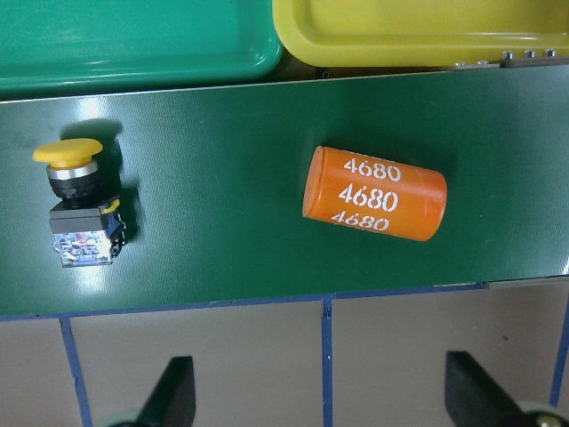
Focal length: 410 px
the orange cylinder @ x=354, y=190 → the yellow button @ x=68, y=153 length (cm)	17
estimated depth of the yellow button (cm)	25
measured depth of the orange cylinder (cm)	24
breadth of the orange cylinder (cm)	4
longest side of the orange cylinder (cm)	8
